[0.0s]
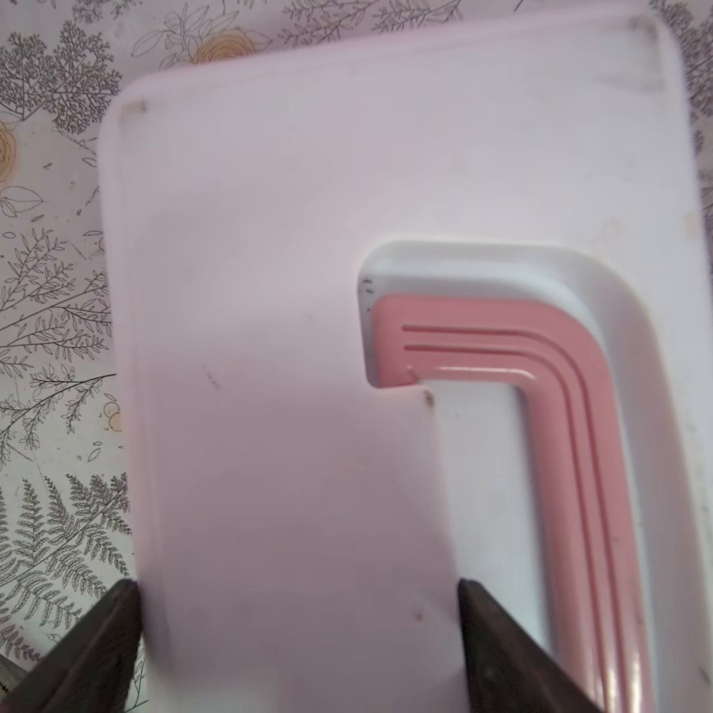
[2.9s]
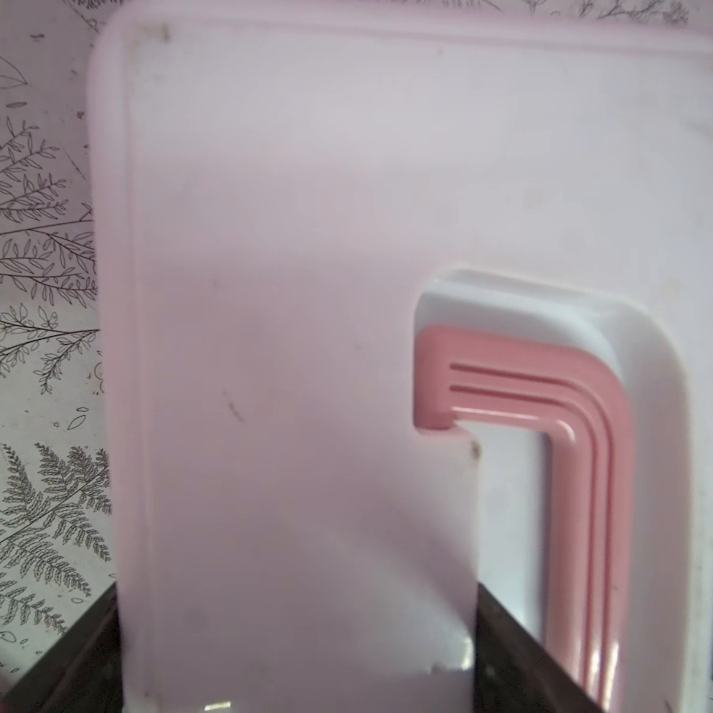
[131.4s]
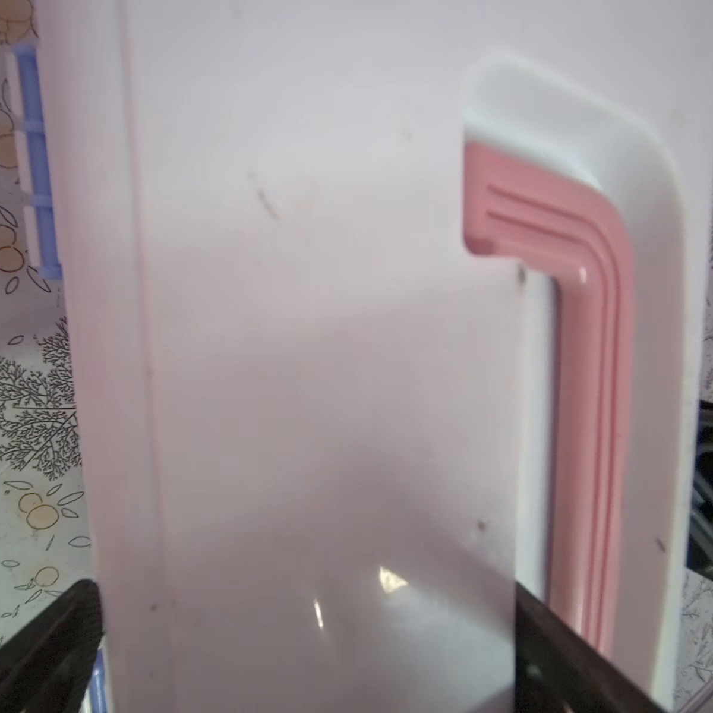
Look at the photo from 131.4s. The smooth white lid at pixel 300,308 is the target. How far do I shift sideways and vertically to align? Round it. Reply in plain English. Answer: It needs 0 centimeters to the right and 7 centimeters up.
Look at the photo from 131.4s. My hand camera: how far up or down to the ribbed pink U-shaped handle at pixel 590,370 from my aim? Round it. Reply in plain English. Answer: Just 5 centimeters up.
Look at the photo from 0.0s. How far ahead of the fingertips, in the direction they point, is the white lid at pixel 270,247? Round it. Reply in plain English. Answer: Close to 4 centimeters.
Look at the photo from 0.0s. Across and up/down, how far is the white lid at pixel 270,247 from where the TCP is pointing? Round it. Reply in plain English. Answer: Adjust 1 centimeter to the left and 7 centimeters up.
